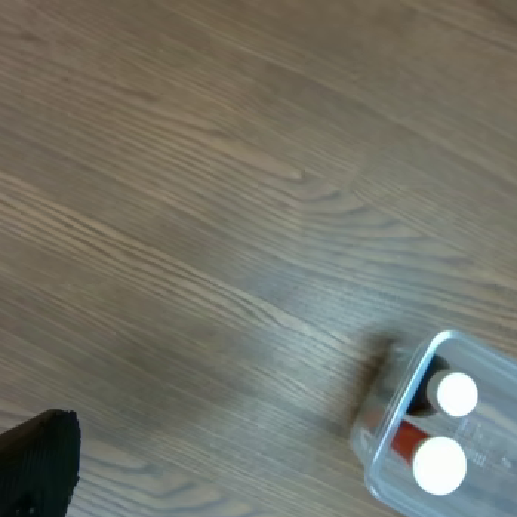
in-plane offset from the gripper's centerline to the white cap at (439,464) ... 8.0 cm right, 16.3 cm down
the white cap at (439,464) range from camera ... 29.2 cm
